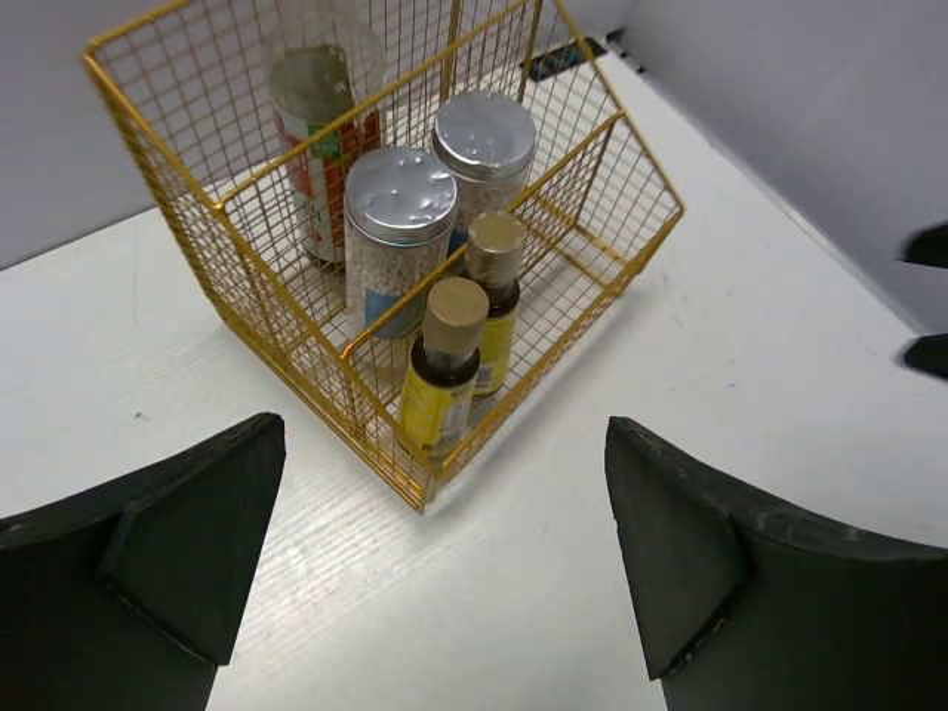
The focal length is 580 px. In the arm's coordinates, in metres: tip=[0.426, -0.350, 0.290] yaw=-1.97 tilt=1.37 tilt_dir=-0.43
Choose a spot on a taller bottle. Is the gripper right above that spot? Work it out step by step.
Taller bottle: at (320, 181)
Going straight down, the gripper lands at: (404, 574)
Error right in the picture ≈ -0.063 m
Error up in the picture ≈ 0.196 m
Picture right, in the arm's axes = (cos(yaw), sin(yaw)) = (cos(-1.97), sin(-1.97)) = (-0.389, -0.921)
Picture up, in the arm's axes = (-sin(yaw), cos(yaw)) = (0.921, -0.389)
Move = error right · picture right + error up · picture up = -0.063 · (-0.389, -0.921) + 0.196 · (0.921, -0.389) = (0.205, -0.018) m
Goal = tip + move = (0.426, -0.350) + (0.205, -0.018) = (0.631, -0.368) m
Length of the move = √(0.205² + (-0.018)²) = 0.206 m
Lined up (within 0.02 m)? 0.206 ≥ 0.02, so no
